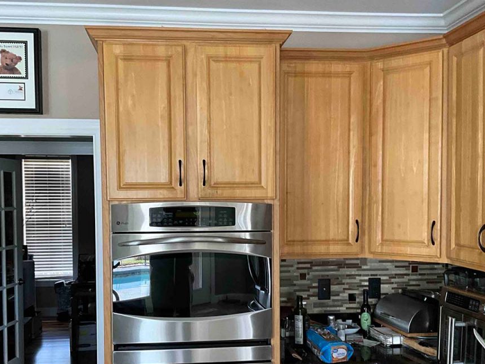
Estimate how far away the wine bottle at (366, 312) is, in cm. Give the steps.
Opposite edges: (366, 288), (366, 335)
True span ≈ 26.4 cm
Span in the image = 335 - 288 = 47 px
Focal length ≈ 510 px
Distance from the camera = focal length * true span / span in the image = 510 * 26.4 / 47 = 286.5 cm
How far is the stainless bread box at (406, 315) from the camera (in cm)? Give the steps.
Opposite edges: (373, 312), (439, 312)
True span ≈ 34.1 cm
Span in the image = 439 - 373 = 66 px
Distance from the camera = focal length * true span / span in the image = 510 * 34.1 / 66 = 263.5 cm
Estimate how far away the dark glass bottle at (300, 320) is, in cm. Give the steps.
Opposite edges: (300, 295), (300, 346)
True span ≈ 26.5 cm
Span in the image = 346 - 295 = 51 px
Distance from the camera = focal length * true span / span in the image = 510 * 26.5 / 51 = 265.0 cm
